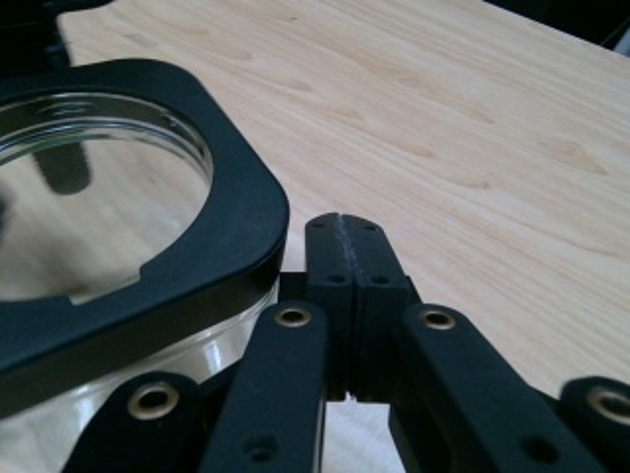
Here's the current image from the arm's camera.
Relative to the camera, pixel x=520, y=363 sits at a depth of 15.9 cm.
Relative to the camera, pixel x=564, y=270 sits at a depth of 19.0 cm.
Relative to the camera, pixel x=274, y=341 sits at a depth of 6.6 cm.
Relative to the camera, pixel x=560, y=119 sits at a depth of 27.3 cm.
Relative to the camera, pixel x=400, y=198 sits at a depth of 20.7 cm.
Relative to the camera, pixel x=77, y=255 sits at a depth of 16.4 cm.
